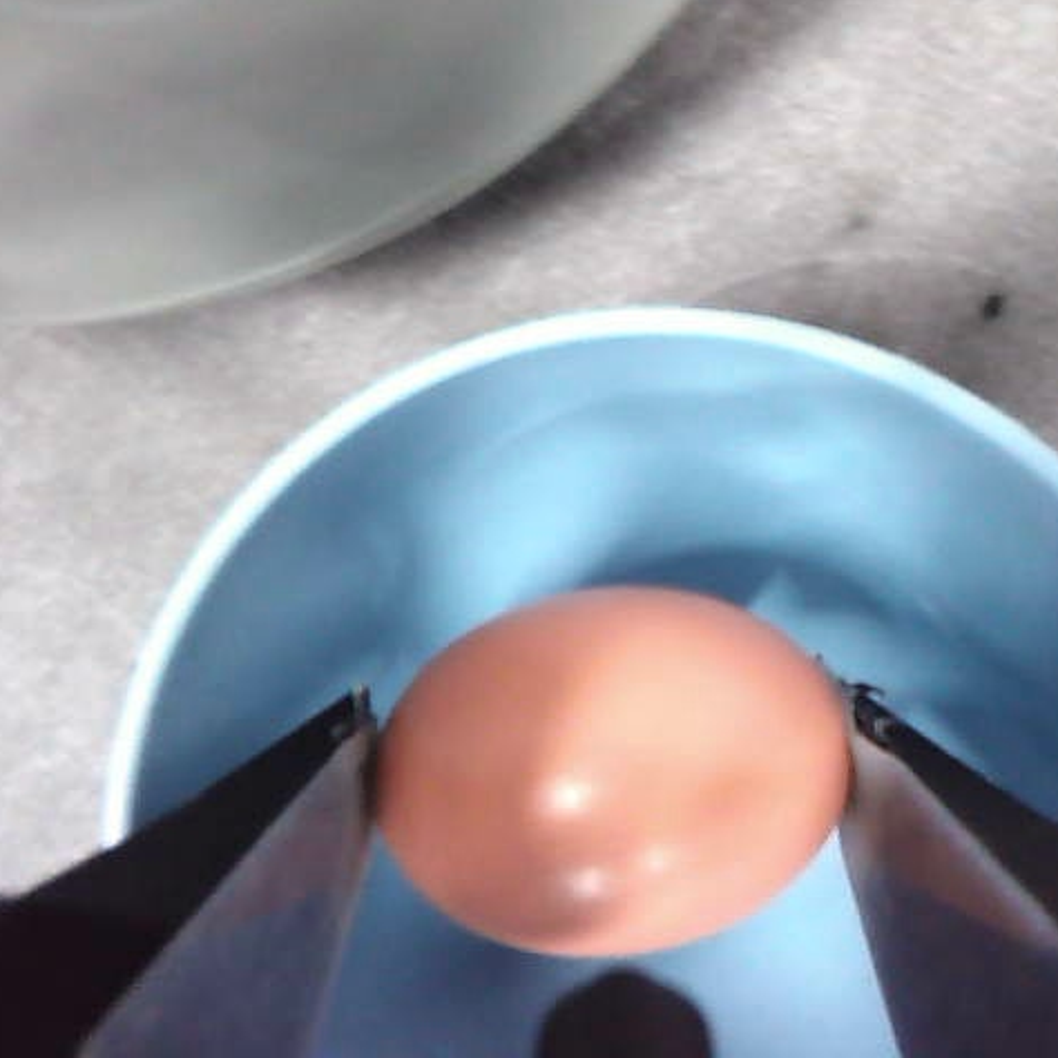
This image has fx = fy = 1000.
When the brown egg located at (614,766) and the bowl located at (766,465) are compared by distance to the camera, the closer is the brown egg.
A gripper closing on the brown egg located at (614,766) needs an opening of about 5 cm.
